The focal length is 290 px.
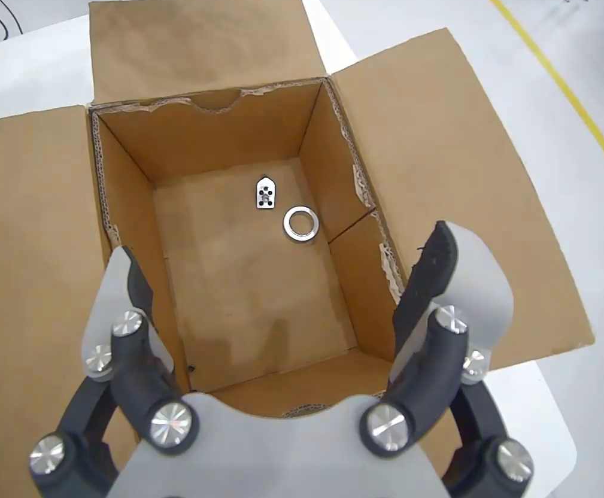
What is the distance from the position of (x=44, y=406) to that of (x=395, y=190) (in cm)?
31.7

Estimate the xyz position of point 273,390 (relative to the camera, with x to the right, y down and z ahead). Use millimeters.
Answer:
(-33, 153, 314)

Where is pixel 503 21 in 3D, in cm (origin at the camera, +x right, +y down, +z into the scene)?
(137.2, -153.3, 171.7)

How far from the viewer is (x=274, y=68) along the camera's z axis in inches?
10.78

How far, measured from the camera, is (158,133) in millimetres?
288

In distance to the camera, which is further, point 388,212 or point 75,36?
point 75,36

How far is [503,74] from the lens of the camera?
62.62 inches

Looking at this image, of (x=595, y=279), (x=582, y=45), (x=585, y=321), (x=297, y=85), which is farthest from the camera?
(x=582, y=45)

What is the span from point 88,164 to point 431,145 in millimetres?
299

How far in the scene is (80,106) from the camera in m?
0.228

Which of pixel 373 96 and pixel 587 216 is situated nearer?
pixel 373 96

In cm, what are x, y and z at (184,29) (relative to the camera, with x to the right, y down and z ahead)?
(-12.1, -22.4, 26.1)

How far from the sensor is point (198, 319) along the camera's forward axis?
14.13 inches

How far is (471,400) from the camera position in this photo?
0.076 metres

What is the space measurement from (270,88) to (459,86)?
183mm

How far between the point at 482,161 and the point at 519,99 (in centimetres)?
191.6

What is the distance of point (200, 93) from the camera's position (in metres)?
0.256

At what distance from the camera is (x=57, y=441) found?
0.207 ft

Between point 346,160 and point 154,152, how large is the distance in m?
0.221

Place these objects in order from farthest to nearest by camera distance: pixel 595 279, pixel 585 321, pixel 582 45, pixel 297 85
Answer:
pixel 582 45, pixel 595 279, pixel 297 85, pixel 585 321

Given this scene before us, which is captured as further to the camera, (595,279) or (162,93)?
(595,279)

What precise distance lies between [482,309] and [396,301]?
0.193m

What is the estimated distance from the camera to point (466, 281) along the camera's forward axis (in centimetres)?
7.9
